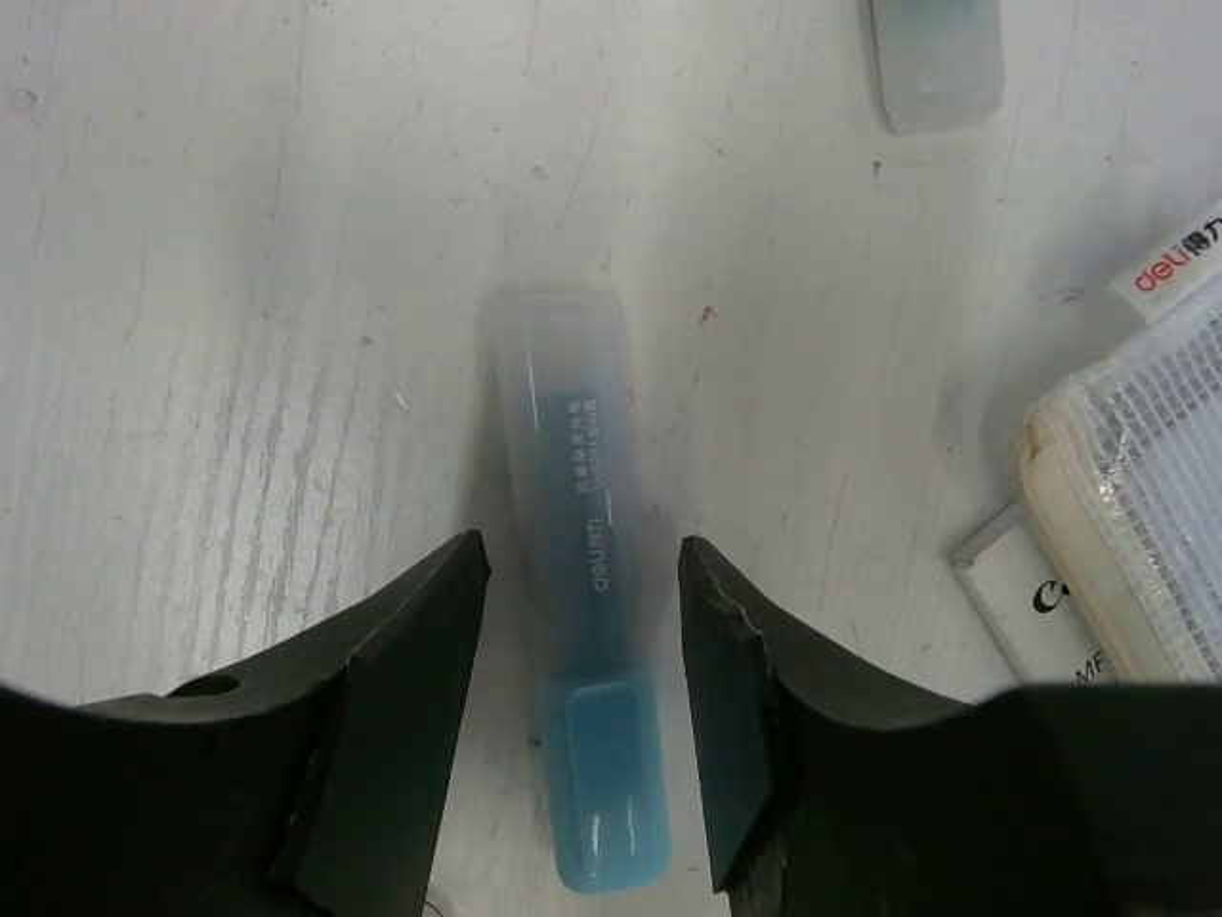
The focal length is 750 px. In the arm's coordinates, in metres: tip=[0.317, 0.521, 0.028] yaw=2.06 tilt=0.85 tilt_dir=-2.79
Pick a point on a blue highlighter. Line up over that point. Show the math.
Blue highlighter: pixel (558, 339)
Going straight down, the gripper lands at: (579, 552)
Gap right in the picture ≈ -0.003 m
Gap up in the picture ≈ 0.043 m
Picture right, in the arm's axes = (cos(yaw), sin(yaw)) = (cos(2.06), sin(2.06)) = (-0.470, 0.883)
Picture up, in the arm's axes = (-sin(yaw), cos(yaw)) = (-0.883, -0.470)
Move = gap right × picture right + gap up × picture up = -0.003 × (-0.470, 0.883) + 0.043 × (-0.883, -0.470) = (-0.037, -0.023) m
New position = tip + move = (0.317, 0.521) + (-0.037, -0.023) = (0.280, 0.498) m
Length of the move = √((-0.037)² + (-0.023)²) = 0.044 m
Already lined up (within 0.02 m)? 0.044 ≥ 0.02, so no
